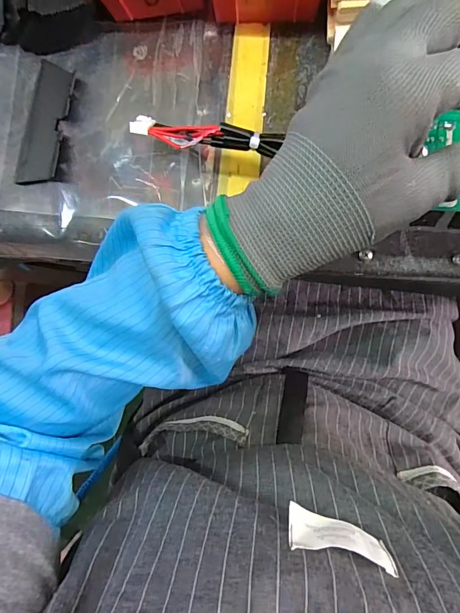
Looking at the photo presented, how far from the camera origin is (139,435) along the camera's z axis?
1.418 feet

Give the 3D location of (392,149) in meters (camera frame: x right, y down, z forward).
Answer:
(0.067, -0.065, 0.160)

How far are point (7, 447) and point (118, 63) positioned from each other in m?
0.315

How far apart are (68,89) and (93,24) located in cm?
5.6

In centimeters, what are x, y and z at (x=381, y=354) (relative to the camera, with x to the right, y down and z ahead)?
(17.0, 5.4, 43.7)

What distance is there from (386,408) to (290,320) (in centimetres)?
14.4

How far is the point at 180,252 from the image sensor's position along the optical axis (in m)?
0.195

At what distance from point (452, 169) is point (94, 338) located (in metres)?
0.201

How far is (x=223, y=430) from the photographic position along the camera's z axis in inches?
14.09

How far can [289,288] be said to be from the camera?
0.462 meters

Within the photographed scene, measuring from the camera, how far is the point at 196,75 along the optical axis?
324 mm

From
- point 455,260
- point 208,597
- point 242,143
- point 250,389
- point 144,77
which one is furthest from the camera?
point 250,389

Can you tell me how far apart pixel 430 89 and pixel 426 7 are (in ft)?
0.141

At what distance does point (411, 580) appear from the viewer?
179 mm

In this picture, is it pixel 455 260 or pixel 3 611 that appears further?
pixel 455 260

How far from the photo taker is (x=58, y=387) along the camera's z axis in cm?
22.1

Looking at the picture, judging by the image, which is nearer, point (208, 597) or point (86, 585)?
point (208, 597)

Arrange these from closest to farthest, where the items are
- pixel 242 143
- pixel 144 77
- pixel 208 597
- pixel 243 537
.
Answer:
pixel 208 597 < pixel 243 537 < pixel 242 143 < pixel 144 77

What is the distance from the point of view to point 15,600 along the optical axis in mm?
182

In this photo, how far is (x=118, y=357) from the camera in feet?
0.732

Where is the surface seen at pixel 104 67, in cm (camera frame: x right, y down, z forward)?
(-10.9, -20.7, 33.7)

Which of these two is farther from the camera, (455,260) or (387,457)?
(387,457)
